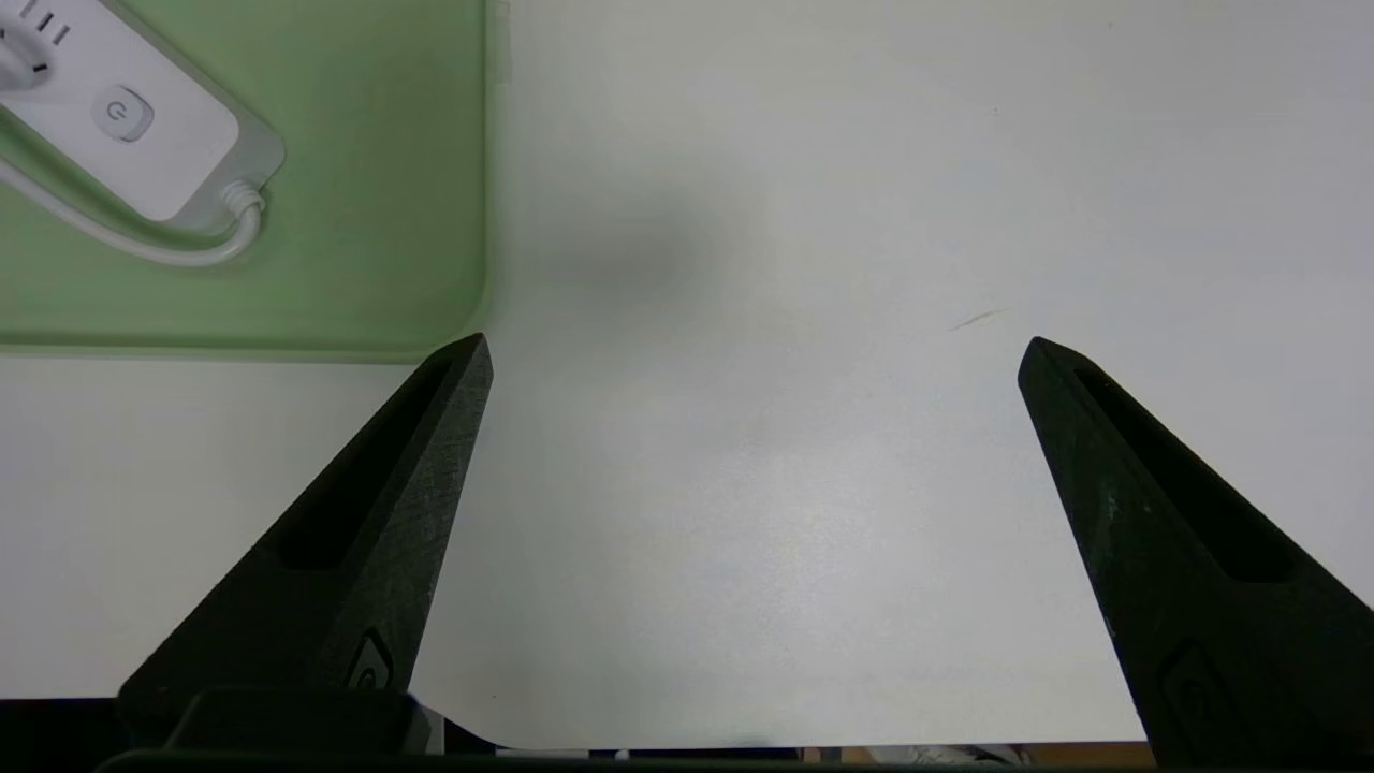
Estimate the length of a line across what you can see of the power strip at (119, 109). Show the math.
Physical span ≈ 5.1 cm
Edge pixels: (77, 163), (169, 46)
Apparent span = √((169 - 77)² + (163 - 46)²) = 149 px
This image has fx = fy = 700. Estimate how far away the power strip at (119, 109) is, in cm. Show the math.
Depth = focal length · physical span / apparent span = 700 · 5.1 / 149 = 24.0 cm
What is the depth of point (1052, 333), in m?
0.294
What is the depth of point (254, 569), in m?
0.071
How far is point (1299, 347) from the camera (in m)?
0.300
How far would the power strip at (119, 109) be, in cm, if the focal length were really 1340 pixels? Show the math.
Depth = focal length · physical span / apparent span = 1340 · 5.1 / 149 = 45.9 cm
